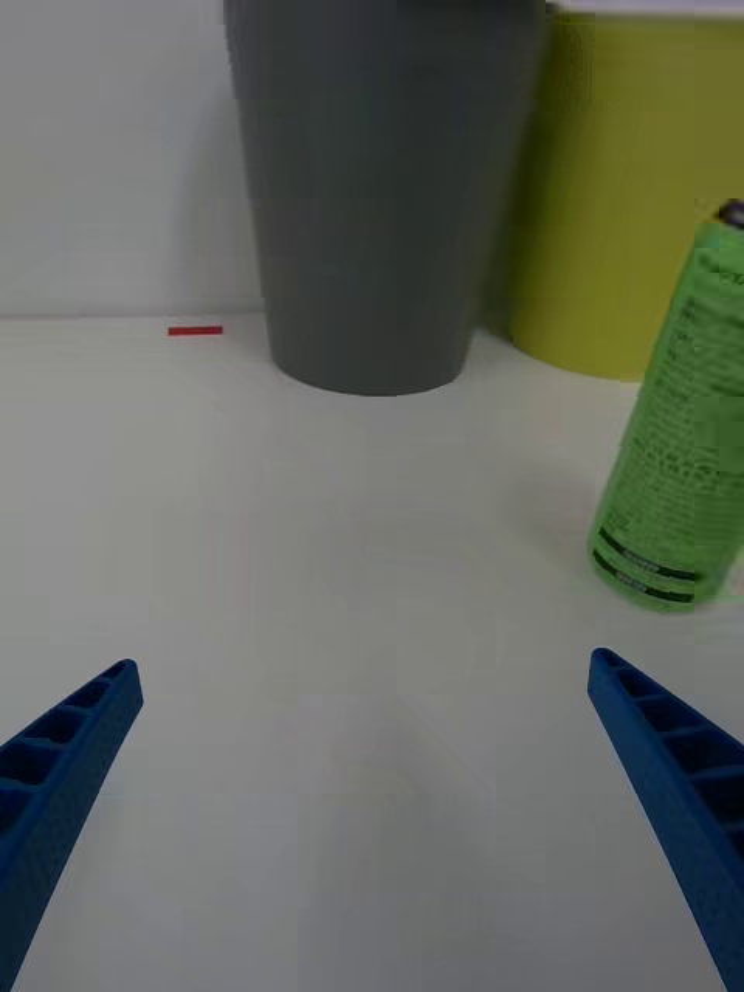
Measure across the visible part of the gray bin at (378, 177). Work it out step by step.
Real span: about 16.5 cm
Edge pixels: (251, 197), (507, 197)
Span in the image = 507 - 251 = 256 px
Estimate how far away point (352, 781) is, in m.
0.202
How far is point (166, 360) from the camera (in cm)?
46.5
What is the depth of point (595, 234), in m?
0.423
